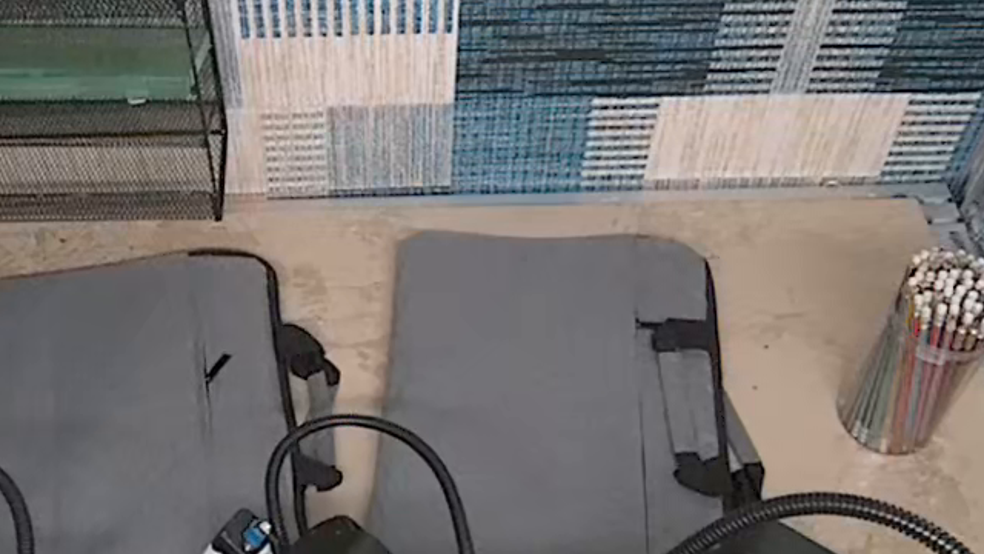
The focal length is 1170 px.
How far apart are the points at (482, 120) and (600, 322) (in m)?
0.258
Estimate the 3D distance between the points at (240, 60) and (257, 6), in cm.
6.8
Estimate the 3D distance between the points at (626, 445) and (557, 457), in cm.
6.3
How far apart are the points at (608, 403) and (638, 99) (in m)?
0.345
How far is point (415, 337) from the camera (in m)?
1.088
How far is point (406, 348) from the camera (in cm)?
108.1
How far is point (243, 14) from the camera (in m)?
1.104
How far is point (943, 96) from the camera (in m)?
1.191
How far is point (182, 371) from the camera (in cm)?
104.4
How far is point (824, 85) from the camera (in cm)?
117.2
